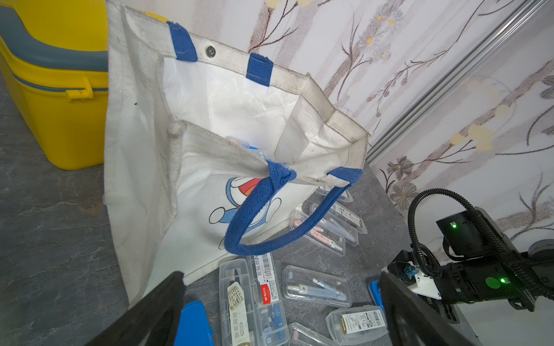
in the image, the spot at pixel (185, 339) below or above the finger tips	below
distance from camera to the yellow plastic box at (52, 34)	7.3 inches
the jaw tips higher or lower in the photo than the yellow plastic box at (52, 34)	lower
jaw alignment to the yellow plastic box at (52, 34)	8.7 inches to the left; 4.5 inches up
